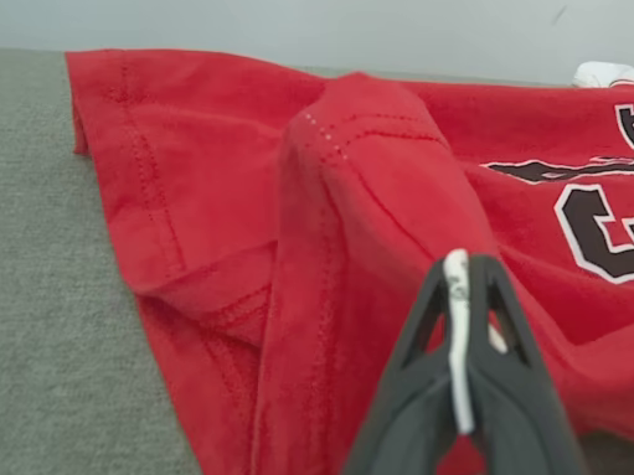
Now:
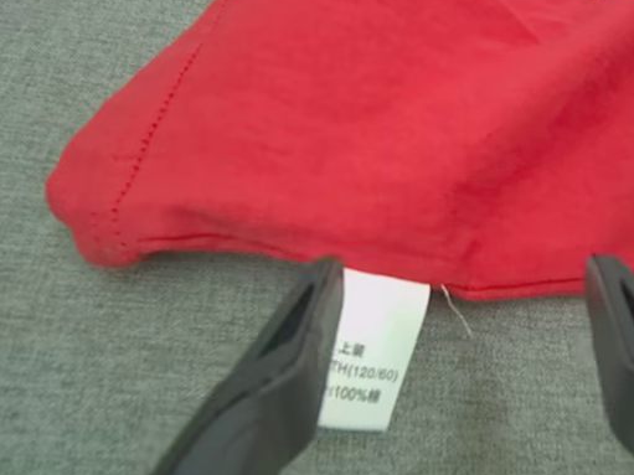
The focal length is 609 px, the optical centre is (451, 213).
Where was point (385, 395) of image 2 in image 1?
out of view
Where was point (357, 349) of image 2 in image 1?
out of view
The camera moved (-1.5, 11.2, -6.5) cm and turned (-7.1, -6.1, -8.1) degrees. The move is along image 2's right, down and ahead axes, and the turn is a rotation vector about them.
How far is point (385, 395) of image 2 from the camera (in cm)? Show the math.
In image 1: out of view, so can't triangulate
Depth ≈ 12.0 cm
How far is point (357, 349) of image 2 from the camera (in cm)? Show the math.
In image 1: out of view, so can't triangulate
Depth ≈ 11.8 cm
